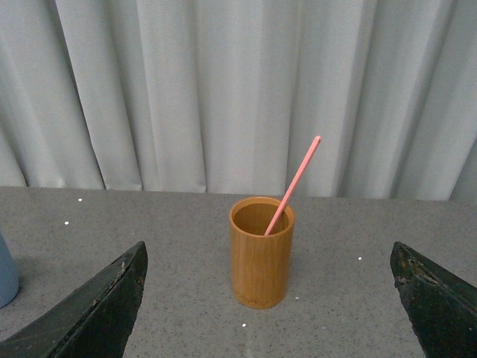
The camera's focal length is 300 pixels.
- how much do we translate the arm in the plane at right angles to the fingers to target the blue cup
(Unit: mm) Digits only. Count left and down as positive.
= [319, 238]
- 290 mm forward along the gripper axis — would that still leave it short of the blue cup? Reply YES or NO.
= NO.
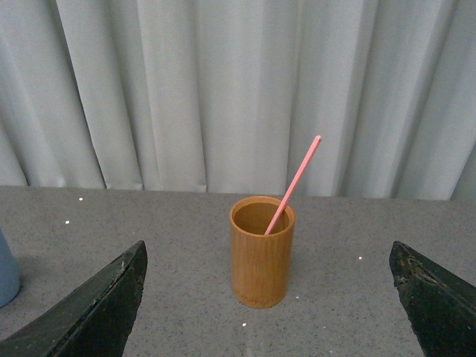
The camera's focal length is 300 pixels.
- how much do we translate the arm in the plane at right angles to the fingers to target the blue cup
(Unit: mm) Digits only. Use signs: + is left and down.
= [319, 230]
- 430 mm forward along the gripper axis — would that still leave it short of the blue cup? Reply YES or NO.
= NO.
